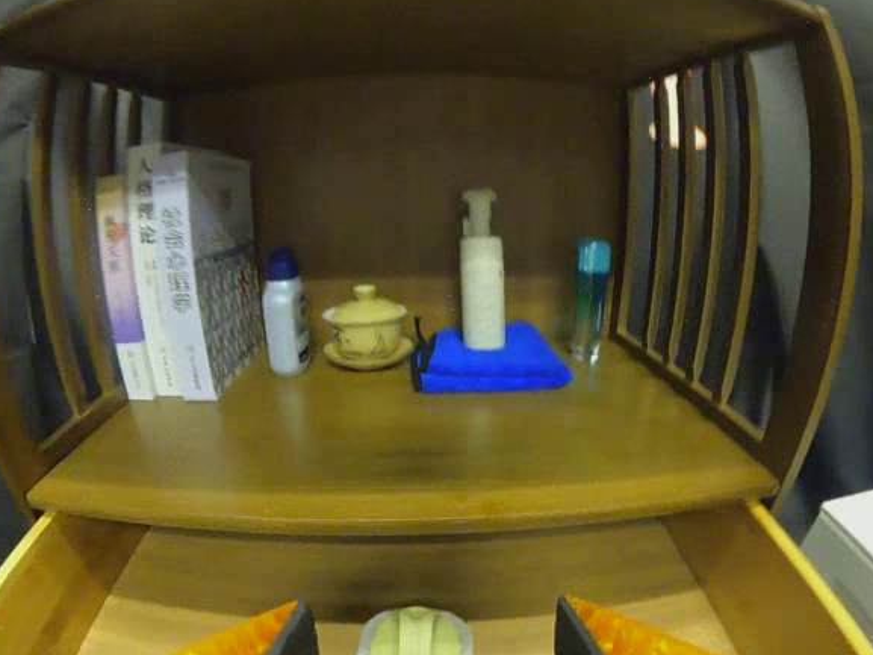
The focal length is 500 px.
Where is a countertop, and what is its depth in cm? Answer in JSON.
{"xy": [391, 462], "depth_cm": 32.5}
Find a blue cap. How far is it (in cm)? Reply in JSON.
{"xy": [283, 263], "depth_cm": 42.4}
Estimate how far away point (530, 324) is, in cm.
56.7
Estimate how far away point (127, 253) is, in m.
0.352
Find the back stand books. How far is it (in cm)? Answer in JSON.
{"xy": [183, 276], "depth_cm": 36.1}
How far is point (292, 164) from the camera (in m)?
0.480
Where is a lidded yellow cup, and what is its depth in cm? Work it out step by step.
Location: (369, 324)
Edge pixels: (326, 328), (409, 324)
Span in pixels = √((409 - 326)² + (328 - 324)²) = 83 px
True span ≈ 7.9 cm
Depth = focal length × true span / span in pixels = 500 × 7.9 / 83 = 47.6 cm
